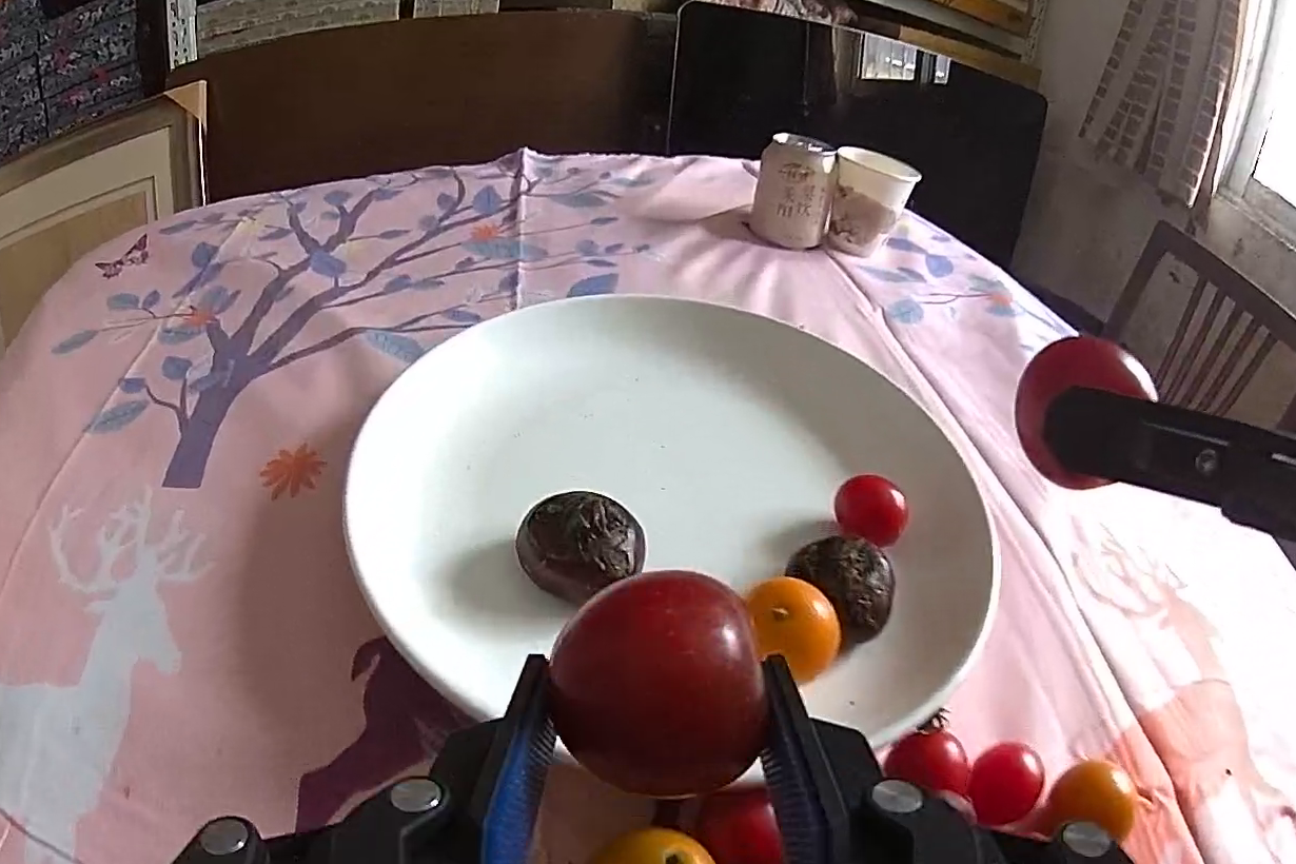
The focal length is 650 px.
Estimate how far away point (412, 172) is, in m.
0.54
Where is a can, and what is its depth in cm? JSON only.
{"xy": [789, 191], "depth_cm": 47.1}
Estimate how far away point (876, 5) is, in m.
1.07
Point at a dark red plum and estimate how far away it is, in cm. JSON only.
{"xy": [658, 681], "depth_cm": 9.9}
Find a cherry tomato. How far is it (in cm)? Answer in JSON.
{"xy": [871, 509], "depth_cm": 25.3}
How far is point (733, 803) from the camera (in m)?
0.17
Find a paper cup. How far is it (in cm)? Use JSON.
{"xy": [874, 201], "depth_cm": 47.2}
